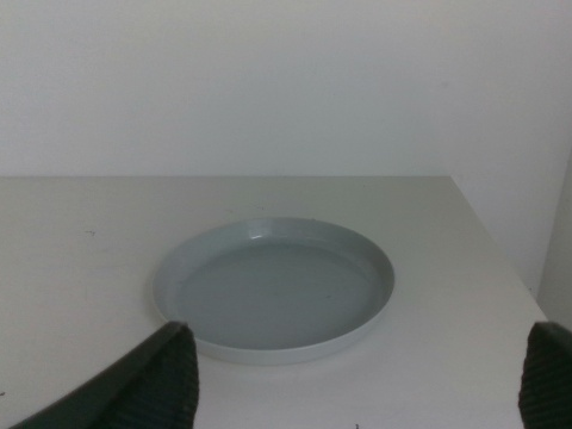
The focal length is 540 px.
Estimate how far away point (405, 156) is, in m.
0.64
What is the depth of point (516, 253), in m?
0.72
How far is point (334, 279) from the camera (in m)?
0.45
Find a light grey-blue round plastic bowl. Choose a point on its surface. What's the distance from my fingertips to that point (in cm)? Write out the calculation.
Where the fingertips would meet: pixel (360, 362), depth ~ 11.9 cm
Light grey-blue round plastic bowl: pixel (275, 285), depth ~ 43.7 cm
Forward = object depth - fingertip depth = 43.7 - 11.9 = 31.8 cm
Right of the fingertips ~ -4.9 cm
Down from the fingertips ~ 2.3 cm
Distance = sqrt(forward**2 + right**2 + down**2) = sqrt(31.8**2 + (-4.9)**2 + 2.3**2) = 32.3 cm
